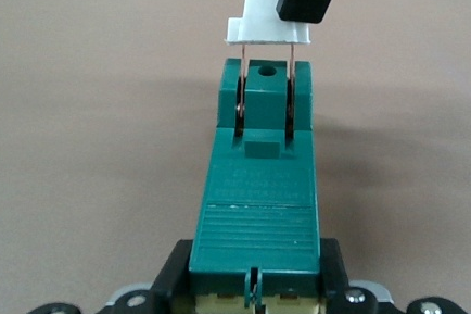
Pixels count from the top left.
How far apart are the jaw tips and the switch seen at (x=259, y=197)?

Around 3.0 cm, I'd say.

